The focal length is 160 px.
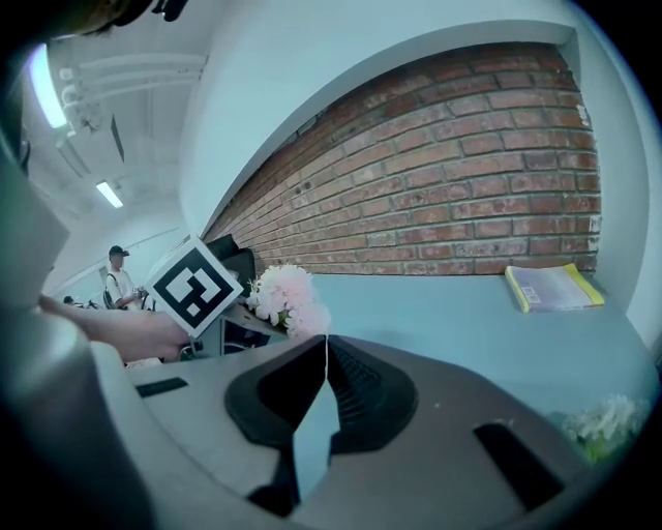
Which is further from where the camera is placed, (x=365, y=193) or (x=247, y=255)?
(x=247, y=255)

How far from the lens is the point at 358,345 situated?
0.094 m

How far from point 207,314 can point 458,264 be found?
1.981 ft

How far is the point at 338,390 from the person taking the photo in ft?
0.285

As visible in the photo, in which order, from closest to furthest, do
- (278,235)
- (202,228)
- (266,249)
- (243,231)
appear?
1. (278,235)
2. (266,249)
3. (243,231)
4. (202,228)

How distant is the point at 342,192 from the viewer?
1.891 feet

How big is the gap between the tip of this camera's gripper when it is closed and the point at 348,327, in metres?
0.315

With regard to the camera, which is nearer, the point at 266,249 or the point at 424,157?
the point at 424,157

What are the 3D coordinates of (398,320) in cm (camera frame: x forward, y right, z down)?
(35.5, 17.2, 15.0)

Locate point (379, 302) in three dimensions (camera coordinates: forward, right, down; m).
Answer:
(0.451, 0.151, 0.130)

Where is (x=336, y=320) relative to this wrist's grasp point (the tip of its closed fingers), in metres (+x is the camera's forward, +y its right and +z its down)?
(0.328, 0.028, 0.122)

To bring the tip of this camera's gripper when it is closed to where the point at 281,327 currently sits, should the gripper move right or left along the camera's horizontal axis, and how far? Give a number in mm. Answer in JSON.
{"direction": "left", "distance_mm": 50}

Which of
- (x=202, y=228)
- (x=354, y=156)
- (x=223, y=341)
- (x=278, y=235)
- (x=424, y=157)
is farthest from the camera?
(x=202, y=228)

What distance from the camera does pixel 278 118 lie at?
0.445 m

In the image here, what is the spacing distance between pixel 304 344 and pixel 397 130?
1.887ft

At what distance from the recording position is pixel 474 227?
0.354 metres

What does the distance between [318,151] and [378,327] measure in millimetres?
664

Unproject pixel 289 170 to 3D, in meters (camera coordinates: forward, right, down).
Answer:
(0.693, -0.197, -0.439)

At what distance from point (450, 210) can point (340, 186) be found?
15.36 inches

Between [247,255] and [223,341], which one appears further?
[247,255]

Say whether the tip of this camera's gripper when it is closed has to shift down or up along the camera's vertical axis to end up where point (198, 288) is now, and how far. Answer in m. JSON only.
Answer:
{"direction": "up", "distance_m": 0.029}

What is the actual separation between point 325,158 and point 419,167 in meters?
0.355

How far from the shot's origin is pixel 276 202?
0.843 metres

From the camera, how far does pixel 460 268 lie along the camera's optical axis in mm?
417

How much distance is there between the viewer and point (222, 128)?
0.692 metres

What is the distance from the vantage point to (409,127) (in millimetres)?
352

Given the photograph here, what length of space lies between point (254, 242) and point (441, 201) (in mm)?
1237
